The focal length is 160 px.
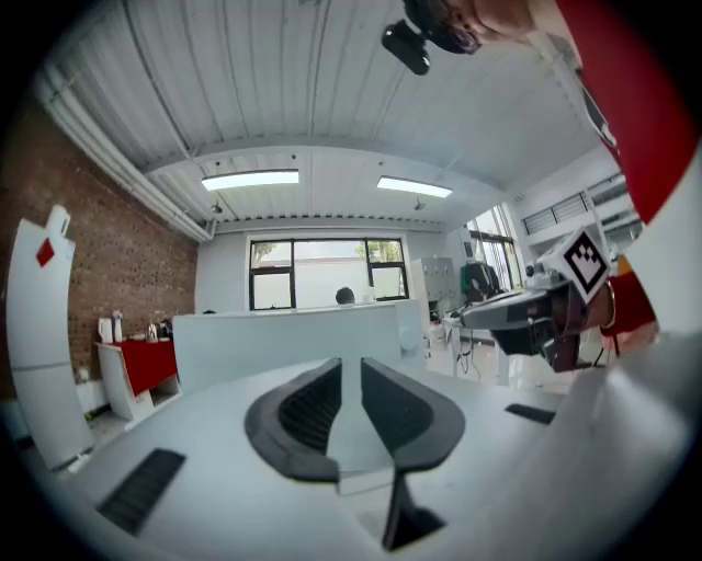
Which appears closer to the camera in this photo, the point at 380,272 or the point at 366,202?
the point at 366,202

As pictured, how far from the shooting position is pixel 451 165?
1.857m

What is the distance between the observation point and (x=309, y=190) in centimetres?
243.8

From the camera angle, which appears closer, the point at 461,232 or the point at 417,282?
the point at 417,282

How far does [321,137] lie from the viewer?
1.489m

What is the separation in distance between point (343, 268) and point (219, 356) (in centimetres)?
341.7

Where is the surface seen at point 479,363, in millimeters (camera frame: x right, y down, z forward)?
(2097, 1385, 2142)

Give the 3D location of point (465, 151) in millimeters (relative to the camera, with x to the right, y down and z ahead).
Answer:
(1563, -1756, 1671)

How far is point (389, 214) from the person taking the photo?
3.444 meters

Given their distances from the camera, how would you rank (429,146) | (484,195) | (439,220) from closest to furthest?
1. (429,146)
2. (484,195)
3. (439,220)

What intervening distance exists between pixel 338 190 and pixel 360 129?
1.126 metres

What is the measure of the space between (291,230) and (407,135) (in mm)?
2670

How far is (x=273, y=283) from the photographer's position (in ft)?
10.558

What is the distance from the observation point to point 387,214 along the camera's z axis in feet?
11.275

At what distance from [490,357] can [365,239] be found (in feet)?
11.370

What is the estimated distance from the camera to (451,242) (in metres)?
4.103

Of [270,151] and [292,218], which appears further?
[292,218]

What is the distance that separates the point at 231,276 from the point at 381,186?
120.17 inches

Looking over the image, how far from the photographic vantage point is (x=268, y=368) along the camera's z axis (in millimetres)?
193

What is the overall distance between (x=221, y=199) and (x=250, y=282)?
1.660 m

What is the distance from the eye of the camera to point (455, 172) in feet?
6.085

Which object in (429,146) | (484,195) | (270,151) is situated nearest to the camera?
(270,151)

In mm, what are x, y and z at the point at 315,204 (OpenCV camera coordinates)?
(-667, -1372, 2844)
